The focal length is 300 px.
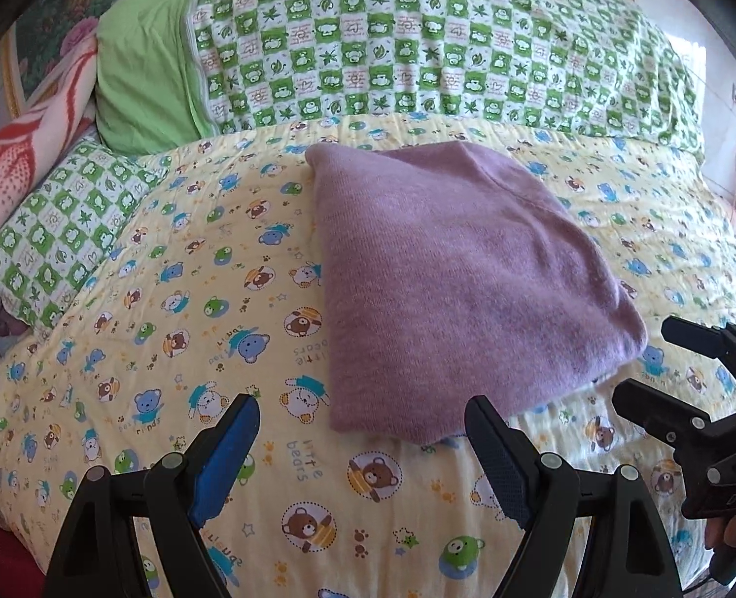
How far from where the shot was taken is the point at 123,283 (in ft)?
1.08

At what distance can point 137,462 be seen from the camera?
175 millimetres

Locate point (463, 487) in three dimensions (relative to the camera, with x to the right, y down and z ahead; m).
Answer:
(0.064, 0.123, 0.164)

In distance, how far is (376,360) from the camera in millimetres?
182

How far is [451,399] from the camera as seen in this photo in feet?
0.56

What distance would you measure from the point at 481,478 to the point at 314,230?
31.0 cm

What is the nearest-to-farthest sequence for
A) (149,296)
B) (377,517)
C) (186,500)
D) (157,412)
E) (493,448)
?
1. (186,500)
2. (493,448)
3. (377,517)
4. (157,412)
5. (149,296)

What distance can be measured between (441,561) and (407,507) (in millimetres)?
45

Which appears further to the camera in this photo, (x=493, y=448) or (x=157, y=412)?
(x=157, y=412)

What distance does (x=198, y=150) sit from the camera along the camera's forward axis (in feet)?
1.59

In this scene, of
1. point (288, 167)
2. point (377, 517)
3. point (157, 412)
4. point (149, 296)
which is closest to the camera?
point (377, 517)

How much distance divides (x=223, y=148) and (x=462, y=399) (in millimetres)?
575

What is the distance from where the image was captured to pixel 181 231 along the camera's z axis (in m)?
0.38

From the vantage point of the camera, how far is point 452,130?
462 mm

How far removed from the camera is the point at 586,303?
198 mm

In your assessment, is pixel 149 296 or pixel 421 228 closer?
pixel 421 228

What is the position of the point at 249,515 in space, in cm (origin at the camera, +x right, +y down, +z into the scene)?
(-8.0, 14.6, 15.6)

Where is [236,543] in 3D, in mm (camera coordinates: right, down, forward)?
(-87, 162, 140)

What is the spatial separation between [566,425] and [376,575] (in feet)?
0.58

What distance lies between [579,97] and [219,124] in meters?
0.76

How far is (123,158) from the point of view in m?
0.43

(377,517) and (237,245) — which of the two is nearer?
(377,517)

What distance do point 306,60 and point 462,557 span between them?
671mm
